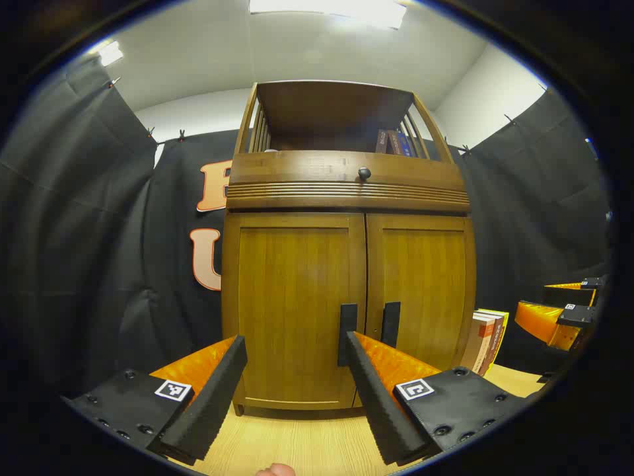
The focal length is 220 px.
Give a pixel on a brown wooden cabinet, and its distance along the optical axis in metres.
(345, 264), 0.406 meters

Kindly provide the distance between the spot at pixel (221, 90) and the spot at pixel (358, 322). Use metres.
3.015

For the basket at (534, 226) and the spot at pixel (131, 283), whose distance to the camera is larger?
not in view

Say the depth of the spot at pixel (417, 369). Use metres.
0.087

